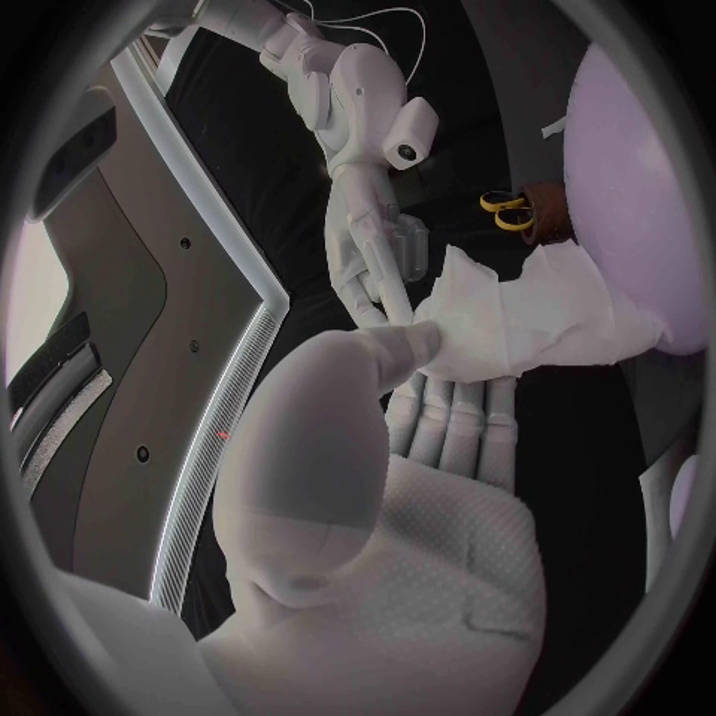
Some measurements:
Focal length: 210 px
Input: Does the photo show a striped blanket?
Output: No.
Input: Can the camera see the yellow-handled scissors right now?
Output: Yes.
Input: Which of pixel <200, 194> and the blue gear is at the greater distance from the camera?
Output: I can't tell, because I don't see any blue gear.
